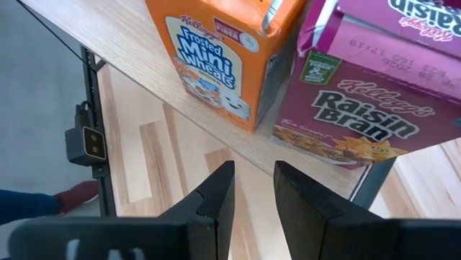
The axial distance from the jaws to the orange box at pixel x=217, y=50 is 2.9 cm.
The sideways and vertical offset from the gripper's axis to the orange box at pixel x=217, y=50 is 1.9 cm to the left and 5.2 cm up.
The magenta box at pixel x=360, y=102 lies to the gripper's right.
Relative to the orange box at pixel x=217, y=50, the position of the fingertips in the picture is lower.
